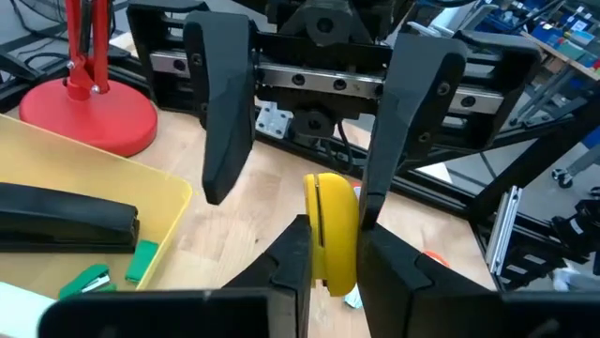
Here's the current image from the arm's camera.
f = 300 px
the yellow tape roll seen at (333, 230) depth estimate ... 10 cm.
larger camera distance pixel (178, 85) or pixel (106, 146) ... Pixel (106, 146).
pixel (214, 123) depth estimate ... 11 cm.
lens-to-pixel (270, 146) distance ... 51 cm.
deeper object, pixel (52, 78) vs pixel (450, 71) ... Pixel (52, 78).
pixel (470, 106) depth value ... 14 cm.
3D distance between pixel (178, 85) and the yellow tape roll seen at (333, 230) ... 13 cm.
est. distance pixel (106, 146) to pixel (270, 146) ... 24 cm.
